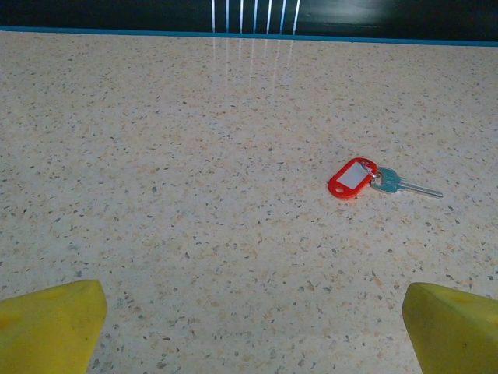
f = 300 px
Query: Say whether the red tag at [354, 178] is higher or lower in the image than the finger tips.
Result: Higher.
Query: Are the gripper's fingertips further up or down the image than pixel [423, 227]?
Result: Down.
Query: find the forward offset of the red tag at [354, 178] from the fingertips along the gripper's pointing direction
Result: 139 mm.
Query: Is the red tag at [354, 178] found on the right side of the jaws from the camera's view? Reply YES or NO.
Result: YES.
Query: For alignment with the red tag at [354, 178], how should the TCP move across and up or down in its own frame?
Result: Right by 75 mm; down by 24 mm.
